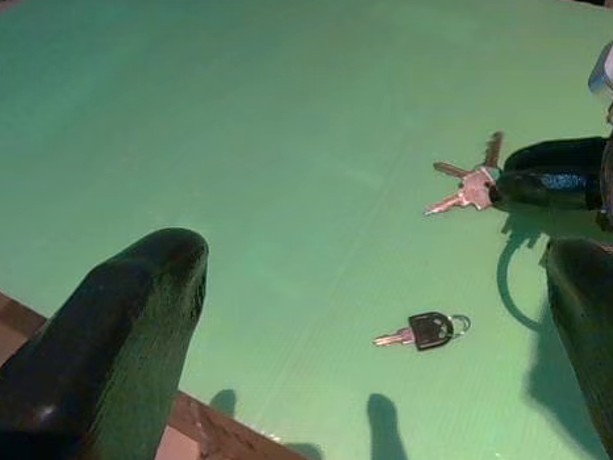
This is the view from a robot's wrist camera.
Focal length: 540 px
Depth reading at the black-headed key at (x=422, y=331)? Use a full sentence.
From where the picture was taken, the black-headed key at (x=422, y=331) is about 29.4 centimeters away.
How far is it from the point at (x=458, y=262) over to the black-headed key at (x=422, y=331)? Use a full sentence.
Measured point to point, the point at (x=458, y=262) and the black-headed key at (x=422, y=331) are 5.4 centimeters apart.
In this image, which is closer: the point at (x=5, y=42) or the point at (x=571, y=322)? Use a full sentence.
Out of the point at (x=5, y=42) and the point at (x=571, y=322), closest to the camera is the point at (x=571, y=322).
is the point at (x=467, y=199) nearer to camera compared to the point at (x=400, y=408)
Yes or no?
No
Is it the point at (x=488, y=4) or the point at (x=457, y=419) that's farther from the camera? Use a full sentence.
In this photo, of the point at (x=488, y=4) and the point at (x=457, y=419), the more distant one is the point at (x=488, y=4).
How much distance separates the camera from the point at (x=458, y=262)? Use a full sentence.
The distance from the camera to the point at (x=458, y=262) is 32.1 centimeters.
